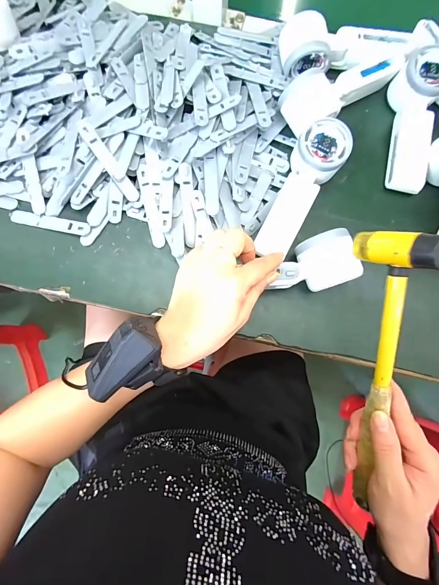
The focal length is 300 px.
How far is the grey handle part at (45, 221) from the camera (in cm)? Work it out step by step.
Edges: (10, 215), (90, 230)
True span ≈ 9.3 cm
Span in the image = √((90 - 10)² + (230 - 215)²) = 81 px
Distance = focal length × true span / span in the image = 300 × 9.3 / 81 = 34.4 cm
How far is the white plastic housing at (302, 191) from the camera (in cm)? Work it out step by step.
Edges: (340, 120), (256, 252)
True span ≈ 17.6 cm
Span in the image = √((340 - 256)² + (252 - 120)²) = 156 px
Distance = focal length × true span / span in the image = 300 × 17.6 / 156 = 33.8 cm
